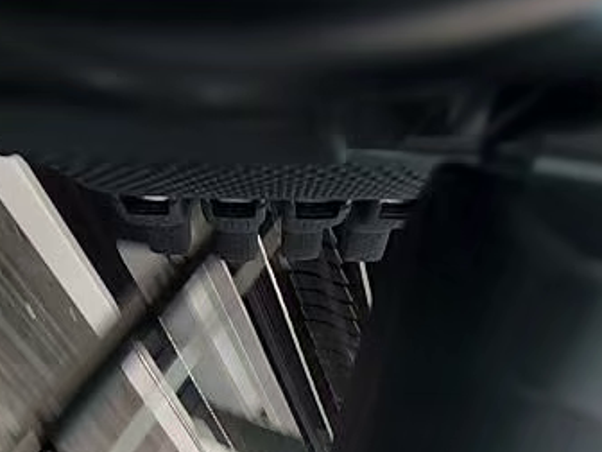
Query: How far from the camera would you say point <396, 300> is?
A) 6.1cm
B) 3.6cm
C) 2.1cm
Result: A
Query: Point <248, 252> and point <368, 413>: distance?
A) 15.0cm
B) 7.9cm
C) 28.5cm
Result: B
Query: I'd like the distance from the camera to point <108, 67>.
A) 1.1cm
B) 5.4cm
C) 1.9cm
D) 3.2cm
Result: B
